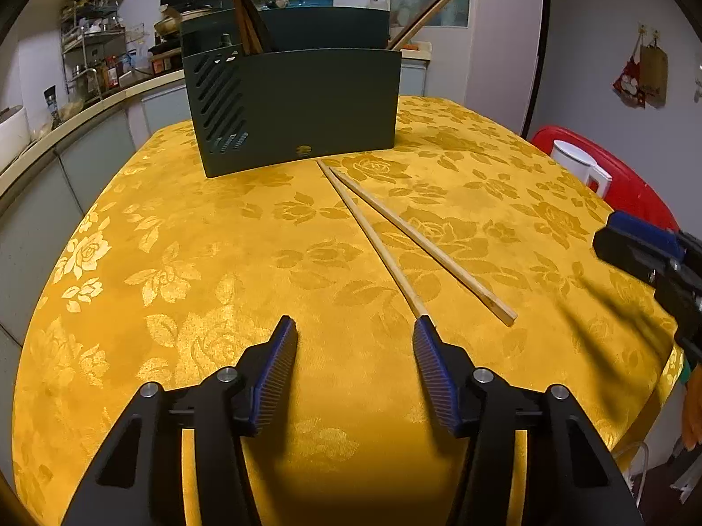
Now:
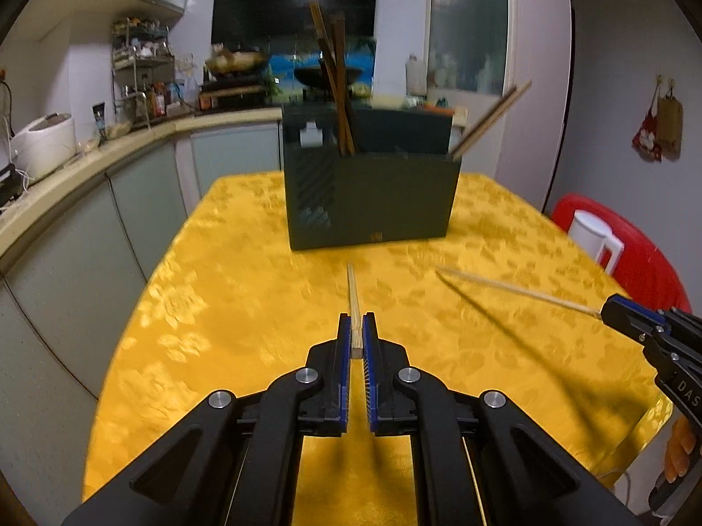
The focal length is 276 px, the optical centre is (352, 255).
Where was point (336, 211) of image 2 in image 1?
[248, 121]
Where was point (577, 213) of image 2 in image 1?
[557, 142]
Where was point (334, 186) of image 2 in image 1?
[241, 92]
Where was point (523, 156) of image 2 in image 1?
[494, 87]
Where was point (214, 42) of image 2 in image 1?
[161, 6]
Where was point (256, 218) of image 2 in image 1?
[181, 155]
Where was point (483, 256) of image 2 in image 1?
[441, 165]
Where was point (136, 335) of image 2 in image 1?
[48, 293]
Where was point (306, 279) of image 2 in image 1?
[212, 202]
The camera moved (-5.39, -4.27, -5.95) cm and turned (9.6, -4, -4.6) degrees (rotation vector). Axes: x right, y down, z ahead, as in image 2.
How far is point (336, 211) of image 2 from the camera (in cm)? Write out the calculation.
Same point in image 1: (248, 121)
Lens distortion: too large to triangulate
Depth ≈ 30.6 cm
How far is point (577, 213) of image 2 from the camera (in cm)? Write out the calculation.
Same point in image 1: (557, 142)
Lens distortion: too large to triangulate
Depth ≈ 58.2 cm
